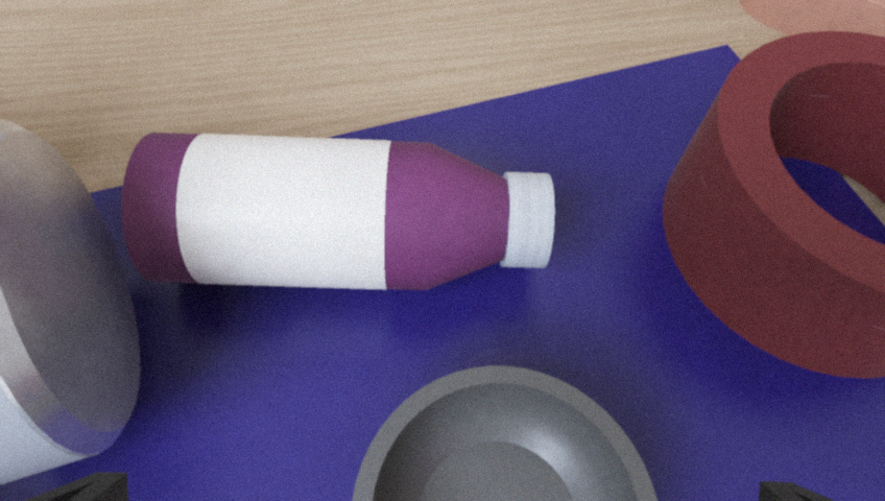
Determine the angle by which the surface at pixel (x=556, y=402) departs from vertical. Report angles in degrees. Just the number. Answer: 7
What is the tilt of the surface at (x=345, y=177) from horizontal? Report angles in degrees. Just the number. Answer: 9
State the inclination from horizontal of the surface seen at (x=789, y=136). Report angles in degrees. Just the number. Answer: 90
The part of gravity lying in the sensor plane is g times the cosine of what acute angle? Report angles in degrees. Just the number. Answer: 59
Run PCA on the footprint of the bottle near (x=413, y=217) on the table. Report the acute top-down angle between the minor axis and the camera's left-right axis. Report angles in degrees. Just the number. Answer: 87
